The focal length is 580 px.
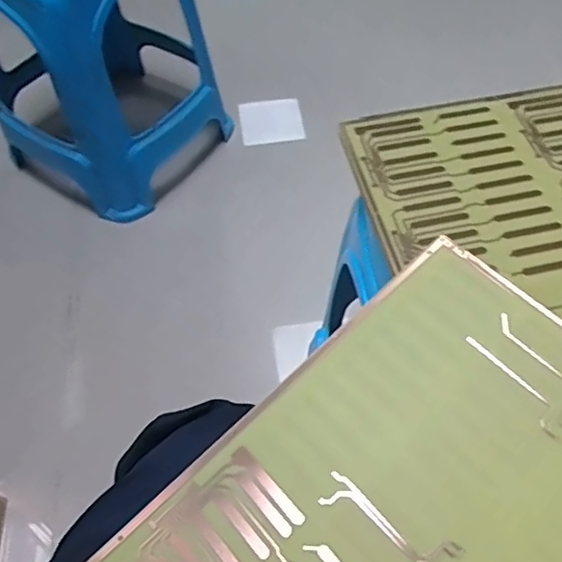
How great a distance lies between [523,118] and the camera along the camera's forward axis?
556 millimetres

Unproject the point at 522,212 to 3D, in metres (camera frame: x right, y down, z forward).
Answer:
(0.210, -0.059, 0.490)

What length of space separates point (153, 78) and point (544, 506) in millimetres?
1306

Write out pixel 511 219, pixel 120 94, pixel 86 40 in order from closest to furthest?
pixel 511 219 → pixel 86 40 → pixel 120 94

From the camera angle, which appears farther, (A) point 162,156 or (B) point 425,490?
(A) point 162,156

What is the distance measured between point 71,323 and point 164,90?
65.7 cm

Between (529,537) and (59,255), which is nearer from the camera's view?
(529,537)

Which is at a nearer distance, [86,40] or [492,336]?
[492,336]

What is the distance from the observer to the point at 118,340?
170.7cm

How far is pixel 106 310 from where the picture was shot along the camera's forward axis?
1.621 meters

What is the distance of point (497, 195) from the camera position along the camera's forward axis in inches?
19.84

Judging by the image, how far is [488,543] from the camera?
1.124 ft

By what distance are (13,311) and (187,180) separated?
581mm

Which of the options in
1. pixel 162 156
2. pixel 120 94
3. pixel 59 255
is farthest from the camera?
pixel 59 255

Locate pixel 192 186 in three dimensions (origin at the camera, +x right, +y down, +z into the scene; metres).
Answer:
(-0.192, -0.205, 1.272)

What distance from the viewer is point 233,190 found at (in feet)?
4.631

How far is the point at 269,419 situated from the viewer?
0.404 metres

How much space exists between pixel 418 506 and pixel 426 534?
0.017m

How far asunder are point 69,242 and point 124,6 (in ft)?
1.782

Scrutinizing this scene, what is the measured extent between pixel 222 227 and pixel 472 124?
0.996m

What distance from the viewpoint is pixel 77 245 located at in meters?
1.411

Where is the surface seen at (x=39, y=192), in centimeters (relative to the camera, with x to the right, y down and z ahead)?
(-50.1, -18.2, 123.4)

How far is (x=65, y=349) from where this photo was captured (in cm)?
161.0
